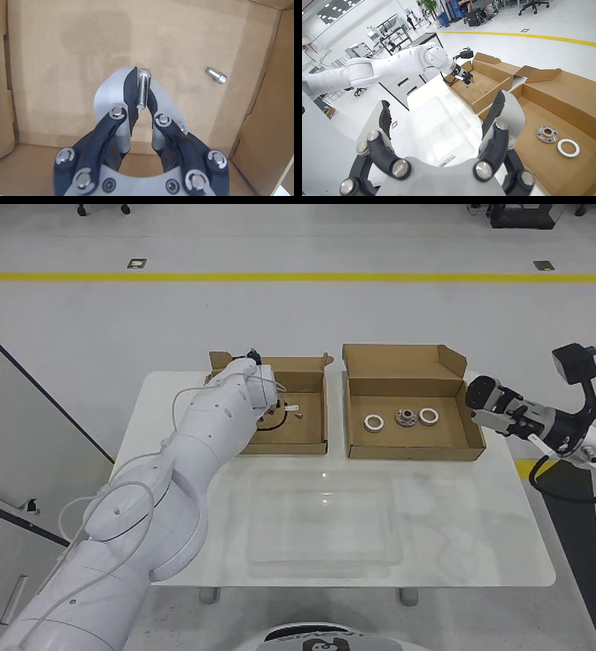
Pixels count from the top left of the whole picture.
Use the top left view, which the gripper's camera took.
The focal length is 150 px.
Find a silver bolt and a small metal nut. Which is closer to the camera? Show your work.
Silver bolt: pixel (142, 95), depth ~ 12.3 cm
Small metal nut: pixel (216, 76), depth ~ 16.7 cm
Compare the depths: 12.3 < 16.7
Closer to the camera: silver bolt
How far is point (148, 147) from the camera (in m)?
0.193
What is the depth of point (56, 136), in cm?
17.7
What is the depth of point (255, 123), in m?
0.179
